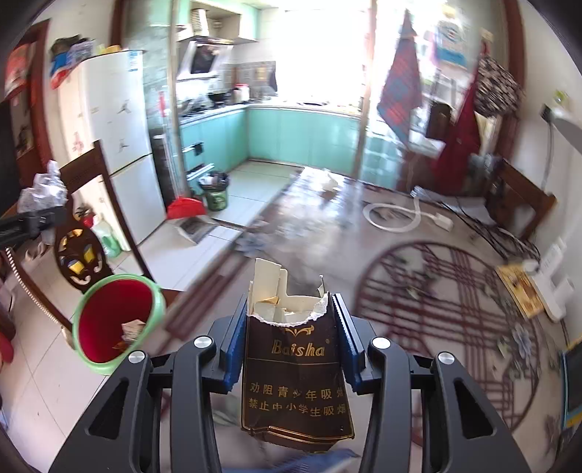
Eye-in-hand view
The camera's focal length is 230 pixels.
What distance separates pixel (101,197) from the camera (centimetres)? Roughly is fine. Leave out the unit. -> 115
Based on this photo, what's the distance between pixel (260,189) and pixel (229,158) (centimetres)? Roughly is fine. Leave out the unit. -> 65
depth from camera for pixel (229,158)
Answer in centimetres. Roughly is fine. Leave out the unit. -> 249
How far from the camera would you say pixel (255,192) is (centimetres)? Roughly is fine. Leave out the unit. -> 218
Next: pixel (407,275) or pixel (378,204), which is closer to the camera? -> pixel (407,275)
I want to know how far pixel (255,192) is from pixel (407,275). Answer in centimetres. Roughly is fine. Leave out the unit. -> 196
At what distance from the camera does pixel (260,189) appear (centimetres)? Roughly is fine. Leave out the unit. -> 224
